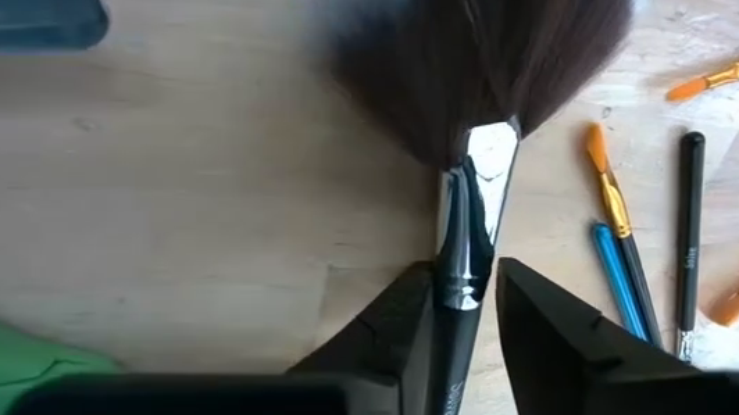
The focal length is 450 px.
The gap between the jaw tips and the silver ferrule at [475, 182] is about 31 mm.
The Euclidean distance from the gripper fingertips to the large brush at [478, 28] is 58 mm.
